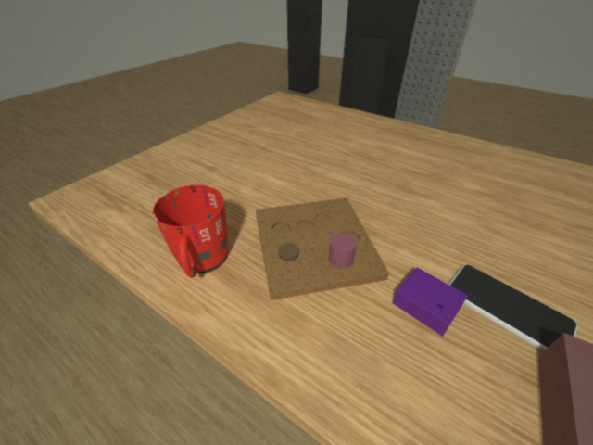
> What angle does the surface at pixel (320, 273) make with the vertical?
about 90°
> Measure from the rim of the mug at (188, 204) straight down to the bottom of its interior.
about 0.093 m
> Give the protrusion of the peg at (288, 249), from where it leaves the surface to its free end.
about 0.008 m
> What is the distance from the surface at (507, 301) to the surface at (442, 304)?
about 0.102 m
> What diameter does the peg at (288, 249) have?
about 0.031 m
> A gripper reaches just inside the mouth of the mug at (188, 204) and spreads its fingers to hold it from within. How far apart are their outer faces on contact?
about 0.090 m
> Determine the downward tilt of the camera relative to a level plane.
about 41°
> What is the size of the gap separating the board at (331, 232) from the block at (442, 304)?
about 0.025 m
